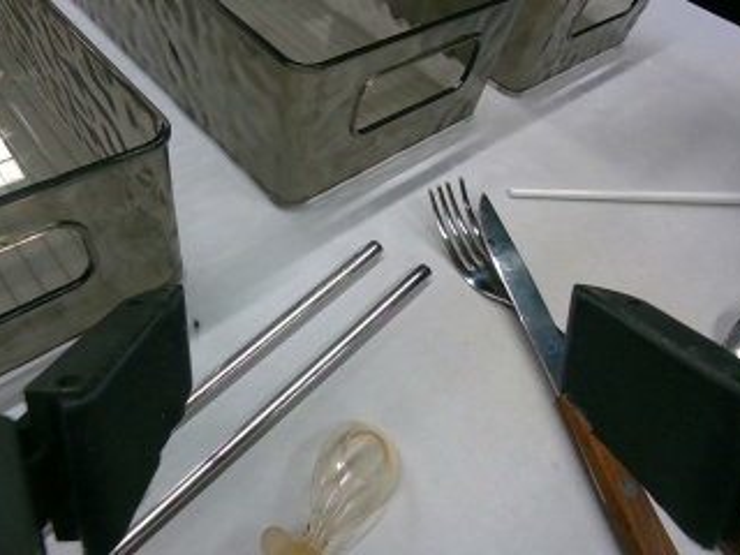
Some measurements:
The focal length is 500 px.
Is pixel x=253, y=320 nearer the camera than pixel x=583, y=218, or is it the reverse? pixel x=253, y=320
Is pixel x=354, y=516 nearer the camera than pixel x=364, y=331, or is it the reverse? pixel x=354, y=516
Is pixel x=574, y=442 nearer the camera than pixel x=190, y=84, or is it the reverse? pixel x=574, y=442
